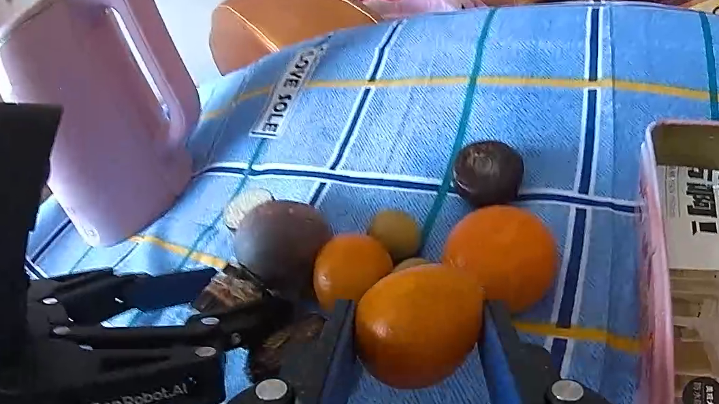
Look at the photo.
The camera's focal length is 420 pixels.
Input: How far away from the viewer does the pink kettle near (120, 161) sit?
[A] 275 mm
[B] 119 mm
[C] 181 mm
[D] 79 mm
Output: [A] 275 mm
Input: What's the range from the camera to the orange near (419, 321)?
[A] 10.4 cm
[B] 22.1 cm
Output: [A] 10.4 cm
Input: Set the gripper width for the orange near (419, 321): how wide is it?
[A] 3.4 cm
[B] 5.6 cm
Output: [A] 3.4 cm
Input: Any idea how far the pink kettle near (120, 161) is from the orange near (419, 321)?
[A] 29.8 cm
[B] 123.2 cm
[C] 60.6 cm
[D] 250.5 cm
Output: [A] 29.8 cm
